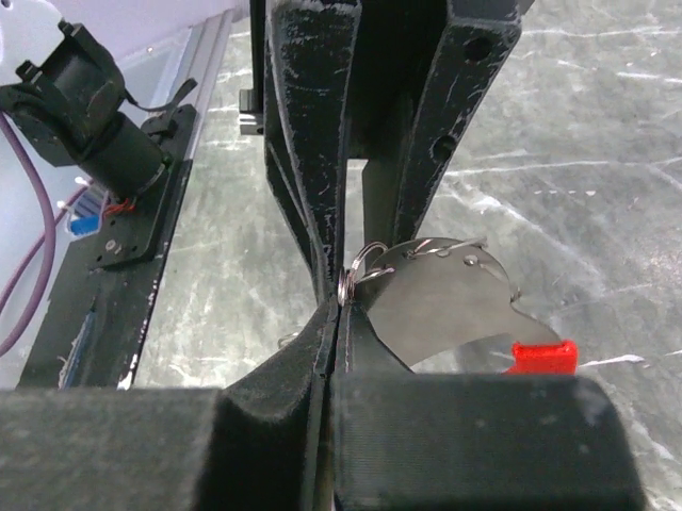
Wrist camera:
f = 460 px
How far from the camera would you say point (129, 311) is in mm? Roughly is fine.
376 millimeters.
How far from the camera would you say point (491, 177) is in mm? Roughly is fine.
299 millimeters.
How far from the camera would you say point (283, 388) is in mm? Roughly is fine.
79 millimeters.
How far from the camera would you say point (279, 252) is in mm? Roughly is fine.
344 millimeters.
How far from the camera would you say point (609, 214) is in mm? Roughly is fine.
253 millimeters.
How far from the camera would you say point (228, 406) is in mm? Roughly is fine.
38 millimeters.
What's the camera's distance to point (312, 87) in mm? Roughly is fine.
124 millimeters.
